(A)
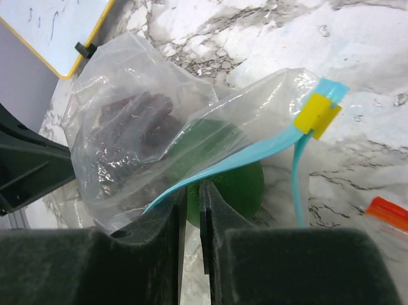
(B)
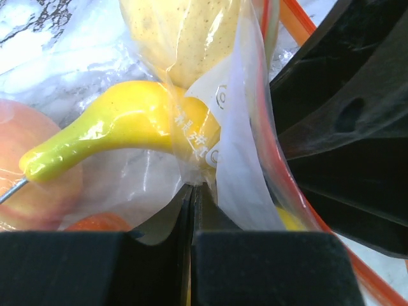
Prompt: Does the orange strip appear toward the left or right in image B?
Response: Right.

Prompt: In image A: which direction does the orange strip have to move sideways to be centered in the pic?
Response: Left.

